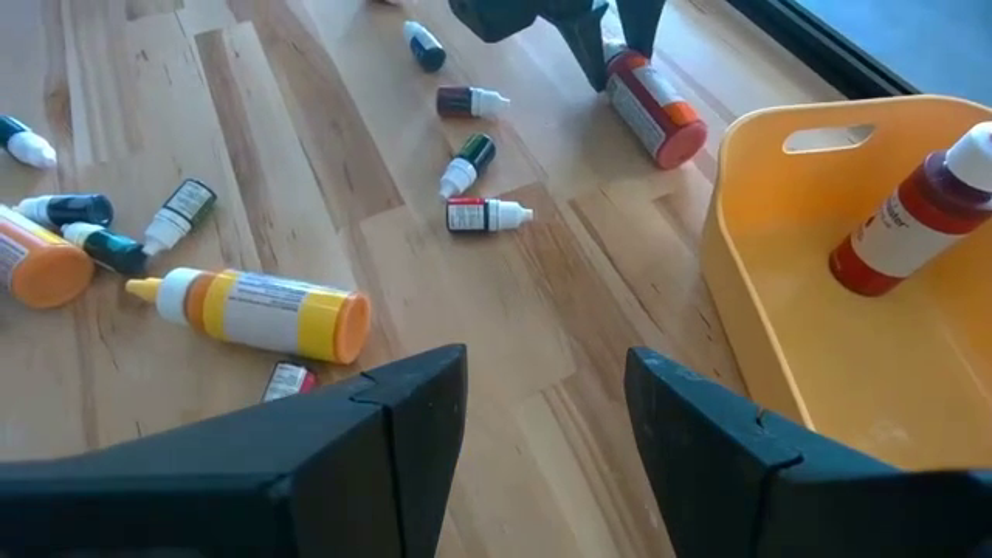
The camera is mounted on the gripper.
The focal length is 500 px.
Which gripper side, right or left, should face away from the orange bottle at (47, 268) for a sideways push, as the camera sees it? Right
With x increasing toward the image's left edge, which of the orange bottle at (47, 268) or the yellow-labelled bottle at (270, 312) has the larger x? The orange bottle
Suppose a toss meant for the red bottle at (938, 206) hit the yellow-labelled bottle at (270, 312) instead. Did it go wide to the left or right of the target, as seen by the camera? Left
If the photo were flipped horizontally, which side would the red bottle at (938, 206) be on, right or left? Left
